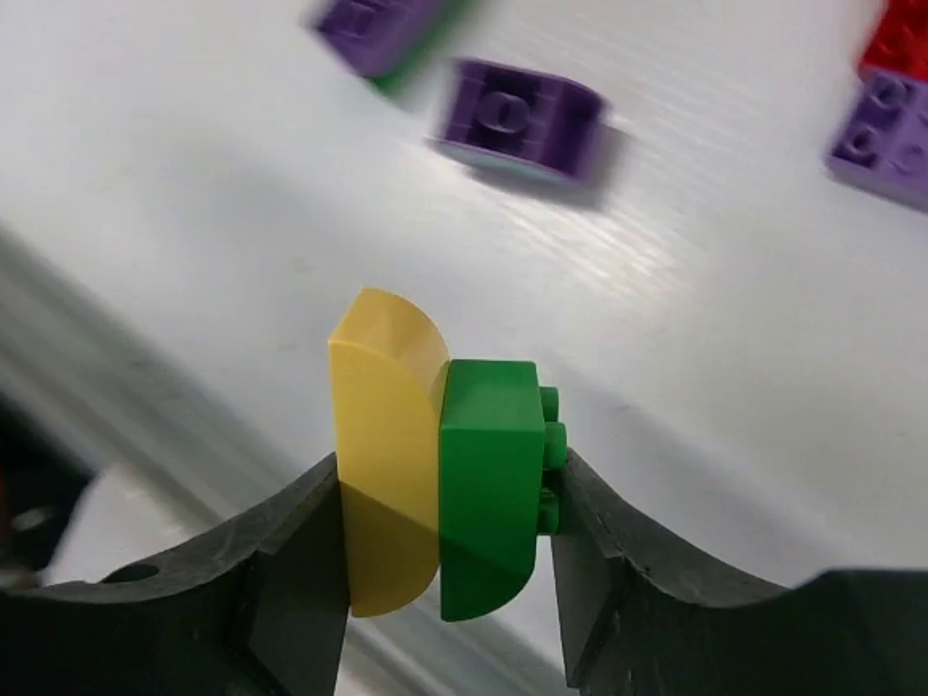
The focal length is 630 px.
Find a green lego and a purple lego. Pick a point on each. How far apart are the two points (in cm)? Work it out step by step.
Green lego: at (503, 433), depth ≈ 11.1 cm
Purple lego: at (532, 124), depth ≈ 22.2 cm
Gap in the image plane ≈ 10.1 cm
Depth gap = 22.2 − 11.1 = 11.1 cm
Straight-line distance = √(gap in the image plane² + depth gap²) = √(10.1² + 11.1²) = 15.0 cm
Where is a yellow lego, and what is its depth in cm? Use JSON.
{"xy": [389, 352], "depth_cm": 10.9}
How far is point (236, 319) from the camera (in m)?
0.315
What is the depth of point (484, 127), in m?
0.229
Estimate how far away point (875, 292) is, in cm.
22.6
